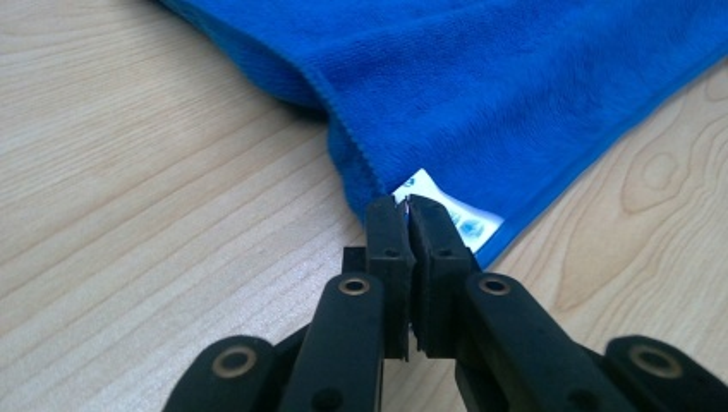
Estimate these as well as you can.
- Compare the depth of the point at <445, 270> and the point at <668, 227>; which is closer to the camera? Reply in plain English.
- Closer: the point at <445, 270>
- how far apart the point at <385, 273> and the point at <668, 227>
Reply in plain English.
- The distance is about 141 millimeters.
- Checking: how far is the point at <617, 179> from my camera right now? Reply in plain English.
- Around 159 millimeters.
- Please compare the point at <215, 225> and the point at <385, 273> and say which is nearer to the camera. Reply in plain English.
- The point at <385, 273>.
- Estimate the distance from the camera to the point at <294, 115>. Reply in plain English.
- Depth: 156 millimeters.
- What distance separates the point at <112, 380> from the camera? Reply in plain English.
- Depth: 105 millimeters.
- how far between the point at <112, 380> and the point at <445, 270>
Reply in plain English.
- 100 millimeters or so.
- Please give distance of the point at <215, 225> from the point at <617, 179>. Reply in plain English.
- roughly 164 millimeters
